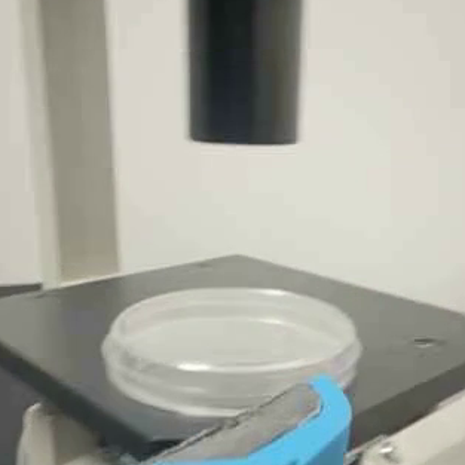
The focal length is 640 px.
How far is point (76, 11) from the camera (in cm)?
32.2
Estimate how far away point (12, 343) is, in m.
0.248
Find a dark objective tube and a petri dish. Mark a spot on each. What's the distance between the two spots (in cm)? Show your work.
Dark objective tube: pixel (245, 43), depth ≈ 22.9 cm
Petri dish: pixel (231, 343), depth ≈ 23.8 cm
Difference in the image plane ≈ 10.7 cm
Depth difference = 23.8 − 22.9 = 0.9 cm
Total distance = √(difference in the image plane² + depth difference²) = √(10.7² + 0.9²) = 10.7 cm
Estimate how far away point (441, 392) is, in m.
0.229
